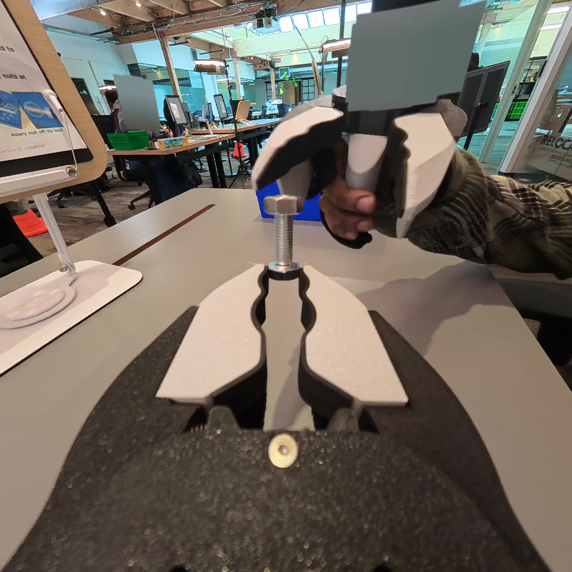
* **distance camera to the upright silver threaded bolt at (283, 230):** 4.7 in.
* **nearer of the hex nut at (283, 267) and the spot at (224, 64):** The hex nut at (283, 267).
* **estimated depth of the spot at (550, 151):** 113.0 in.
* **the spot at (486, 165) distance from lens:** 152.4 in.
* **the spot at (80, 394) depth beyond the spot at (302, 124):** 3.2 in.
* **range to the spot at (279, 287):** 13.5 in.
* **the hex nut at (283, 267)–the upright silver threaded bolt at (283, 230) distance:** 0.7 in.
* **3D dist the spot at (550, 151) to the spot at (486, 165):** 41.8 in.
